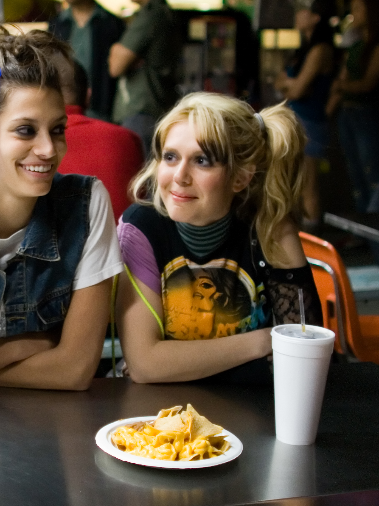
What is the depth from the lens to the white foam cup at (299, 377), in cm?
168.8
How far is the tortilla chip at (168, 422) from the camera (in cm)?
167.5
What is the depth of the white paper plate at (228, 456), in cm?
159.6
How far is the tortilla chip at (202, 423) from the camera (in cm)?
168.1
